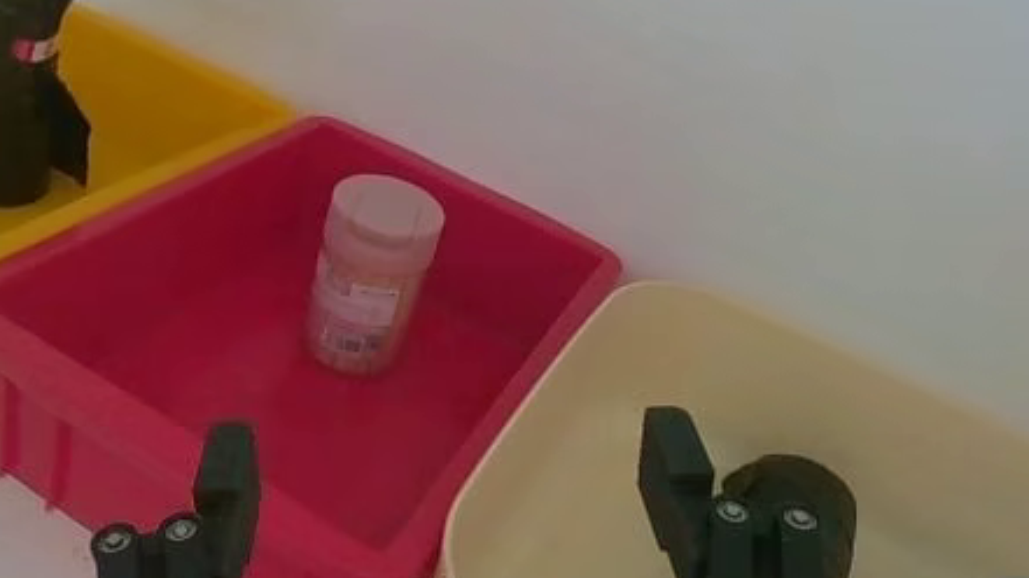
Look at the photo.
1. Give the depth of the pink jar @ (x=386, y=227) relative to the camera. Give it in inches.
approximately 15.0 in
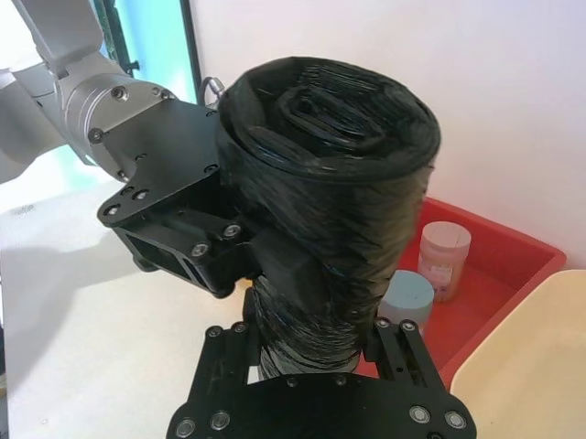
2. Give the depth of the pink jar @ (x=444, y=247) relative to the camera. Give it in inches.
approximately 14.5 in
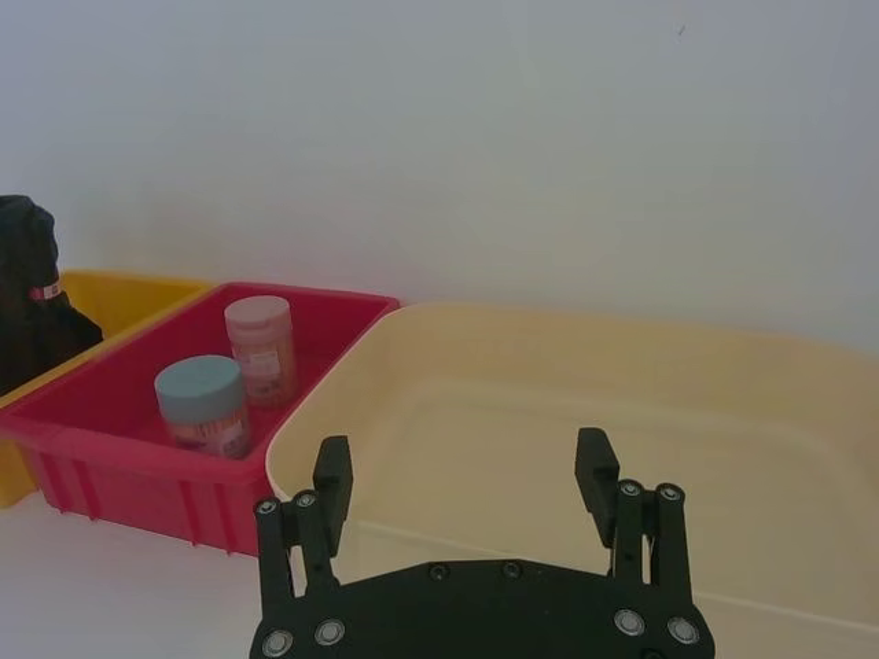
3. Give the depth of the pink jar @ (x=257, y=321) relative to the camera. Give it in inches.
approximately 16.0 in
